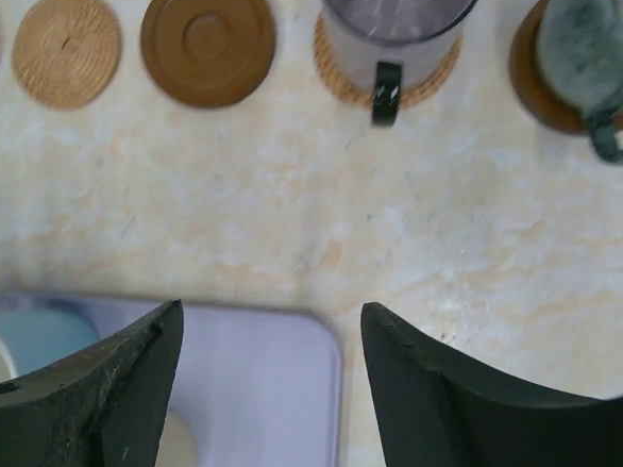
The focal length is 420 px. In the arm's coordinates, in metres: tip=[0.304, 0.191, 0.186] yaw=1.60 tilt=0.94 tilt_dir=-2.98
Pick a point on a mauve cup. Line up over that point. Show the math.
Mauve cup: pixel (394, 19)
Where the gripper would land: (313, 290)
Offset right in the picture ~ 0.061 m
Offset up in the picture ~ 0.198 m
Picture right, in the arm's axes = (cos(yaw), sin(yaw)) = (cos(1.60), sin(1.60)) = (-0.029, 1.000)
Picture up, in the arm's axes = (-sin(yaw), cos(yaw)) = (-1.000, -0.029)
Move = offset right * picture right + offset up * picture up = 0.061 * (-0.029, 1.000) + 0.198 * (-1.000, -0.029) = (-0.200, 0.055) m
Goal = tip + move = (0.304, 0.191) + (-0.200, 0.055) = (0.104, 0.246) m
Distance to move = sqrt((-0.200)**2 + 0.055**2) = 0.207 m
Already lined up (within 0.02 m)? 0.207 >= 0.02, so no
